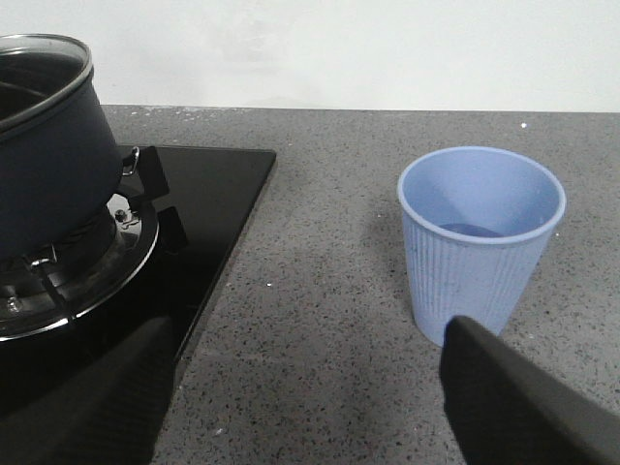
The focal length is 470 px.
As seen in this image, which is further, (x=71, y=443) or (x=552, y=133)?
(x=552, y=133)

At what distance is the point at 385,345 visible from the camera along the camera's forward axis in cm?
30.3

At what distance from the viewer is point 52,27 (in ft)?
1.78

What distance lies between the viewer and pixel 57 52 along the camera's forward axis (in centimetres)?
33.7

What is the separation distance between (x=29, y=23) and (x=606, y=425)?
0.66m

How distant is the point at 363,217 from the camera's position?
1.312 feet

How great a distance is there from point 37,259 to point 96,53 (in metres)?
0.34

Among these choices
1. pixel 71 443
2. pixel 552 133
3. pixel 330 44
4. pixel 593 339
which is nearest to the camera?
pixel 71 443

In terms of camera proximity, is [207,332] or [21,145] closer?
[21,145]

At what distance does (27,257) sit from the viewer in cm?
29.9

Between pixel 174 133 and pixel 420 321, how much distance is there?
0.36 metres

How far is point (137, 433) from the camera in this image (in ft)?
0.30

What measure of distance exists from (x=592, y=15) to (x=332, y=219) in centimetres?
30.2

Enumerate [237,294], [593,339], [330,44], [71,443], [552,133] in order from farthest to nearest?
[330,44]
[552,133]
[237,294]
[593,339]
[71,443]

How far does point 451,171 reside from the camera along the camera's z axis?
0.29m

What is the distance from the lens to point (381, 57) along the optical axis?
49.4 centimetres

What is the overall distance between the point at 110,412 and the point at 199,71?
1.693 feet

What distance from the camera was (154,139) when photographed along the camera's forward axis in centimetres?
52.3

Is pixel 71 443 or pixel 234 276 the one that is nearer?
pixel 71 443

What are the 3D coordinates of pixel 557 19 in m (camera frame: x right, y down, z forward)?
(0.224, -0.187, 0.441)

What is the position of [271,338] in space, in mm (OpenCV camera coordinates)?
(-28, 77, 315)

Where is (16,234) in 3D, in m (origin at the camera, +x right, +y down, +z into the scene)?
(-0.176, 0.007, 0.283)

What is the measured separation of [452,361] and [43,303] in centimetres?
31.3
